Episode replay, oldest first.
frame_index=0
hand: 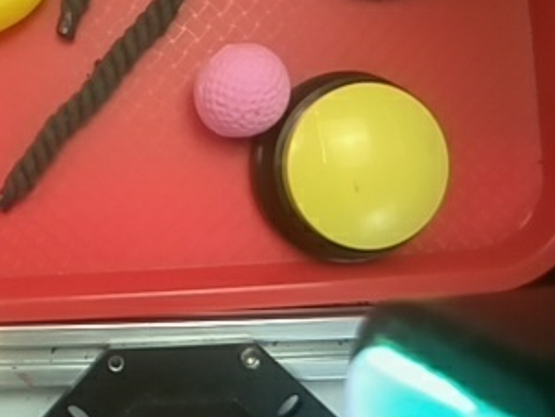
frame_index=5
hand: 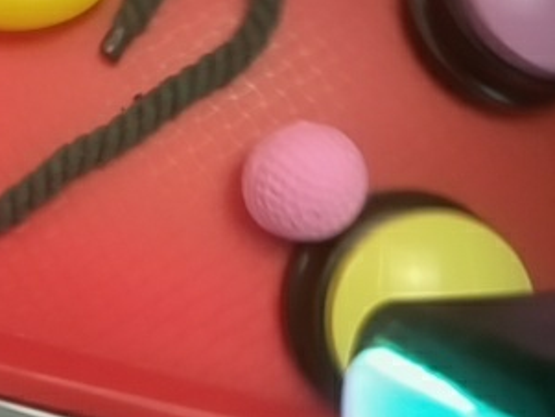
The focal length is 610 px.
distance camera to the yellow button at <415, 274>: 21.3 centimeters
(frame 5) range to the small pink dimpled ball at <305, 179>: 20.7 centimeters
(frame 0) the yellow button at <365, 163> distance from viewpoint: 26.9 centimeters
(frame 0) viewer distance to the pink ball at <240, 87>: 25.6 centimeters
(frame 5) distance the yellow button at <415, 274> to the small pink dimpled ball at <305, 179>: 4.7 centimeters
